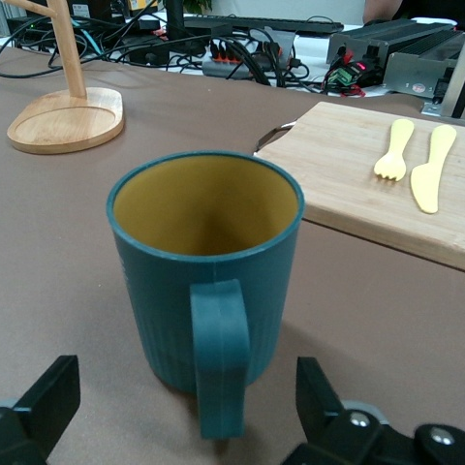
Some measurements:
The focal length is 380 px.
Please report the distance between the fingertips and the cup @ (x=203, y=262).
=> About 2.6 in
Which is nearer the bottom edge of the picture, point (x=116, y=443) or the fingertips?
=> Point (x=116, y=443)
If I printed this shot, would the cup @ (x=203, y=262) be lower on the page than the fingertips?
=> No
